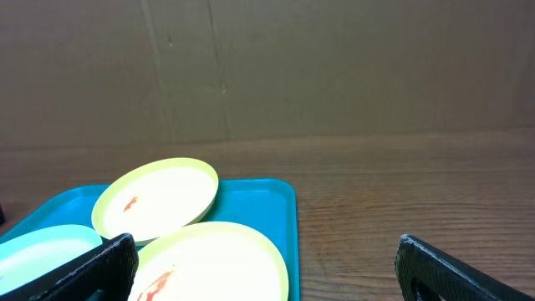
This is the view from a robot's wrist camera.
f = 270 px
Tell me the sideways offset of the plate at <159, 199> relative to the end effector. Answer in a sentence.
The side offset from the fingertips to the plate at <159, 199> works out to 17.5 centimetres to the left.
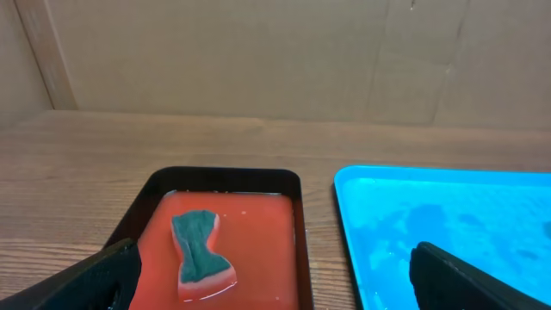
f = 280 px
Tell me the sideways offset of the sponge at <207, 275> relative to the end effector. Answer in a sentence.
The side offset from the fingertips to the sponge at <207, 275> works out to 5.8 centimetres to the left.
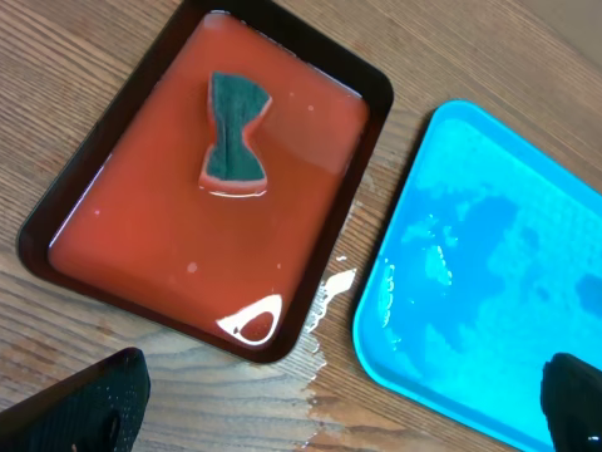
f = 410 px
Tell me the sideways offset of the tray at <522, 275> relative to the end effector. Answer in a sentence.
The side offset from the fingertips to the tray at <522, 275> works out to 18.6 centimetres to the right.
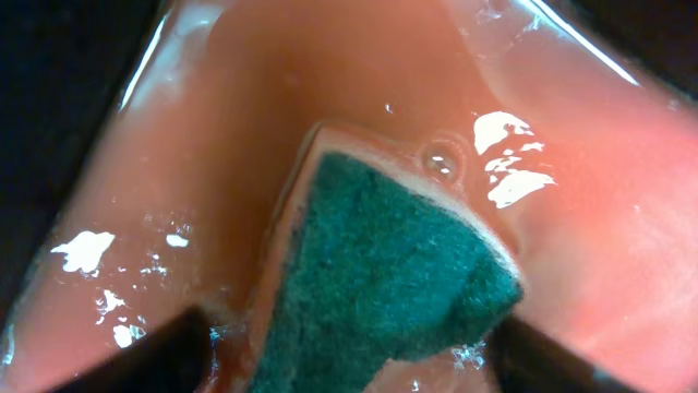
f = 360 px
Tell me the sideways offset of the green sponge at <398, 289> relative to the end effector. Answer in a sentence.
The side offset from the fingertips to the green sponge at <398, 289> works out to 1.1 centimetres to the right.
